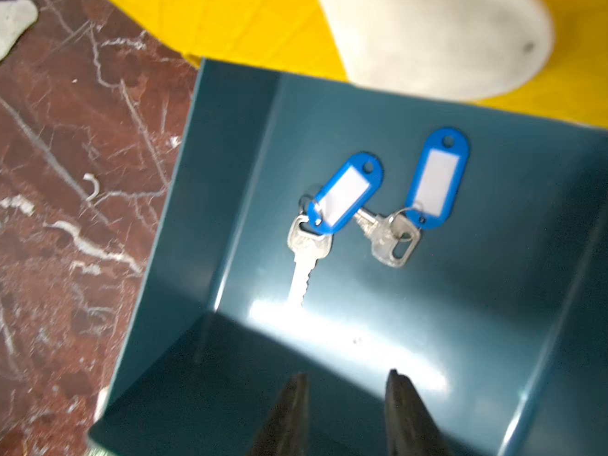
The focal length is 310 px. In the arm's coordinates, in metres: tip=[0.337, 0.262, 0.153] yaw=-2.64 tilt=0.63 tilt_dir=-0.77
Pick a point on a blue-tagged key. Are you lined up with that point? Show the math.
Blue-tagged key: at (446, 147)
Where the gripper would land if lowered vertically: (377, 329)
Offset right in the picture ≈ 0.038 m
Offset up in the picture ≈ 0.089 m
Picture right, in the arm's axes = (cos(yaw), sin(yaw)) = (cos(-2.64), sin(-2.64)) = (-0.877, -0.481)
Picture up, in the arm's axes = (-sin(yaw), cos(yaw)) = (0.481, -0.877)
Move = offset right × picture right + offset up × picture up = 0.038 × (-0.877, -0.481) + 0.089 × (0.481, -0.877) = (0.009, -0.096) m
New position = tip + move = (0.337, 0.262) + (0.009, -0.096) = (0.346, 0.166) m
Length of the move = √(0.009² + (-0.096)²) = 0.096 m
Lined up (within 0.02 m)? 0.096 ≥ 0.02, so no
